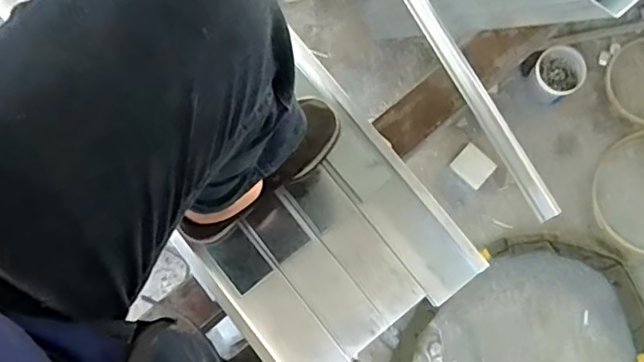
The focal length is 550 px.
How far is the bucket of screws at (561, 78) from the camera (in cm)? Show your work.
Edges: (529, 75), (587, 75)
Actual span ~ 14.4 cm
Span in pixels = 587 - 529 = 58 px
Depth = focal length * actual span / span in pixels = 550 * 14.4 / 58 = 136.6 cm
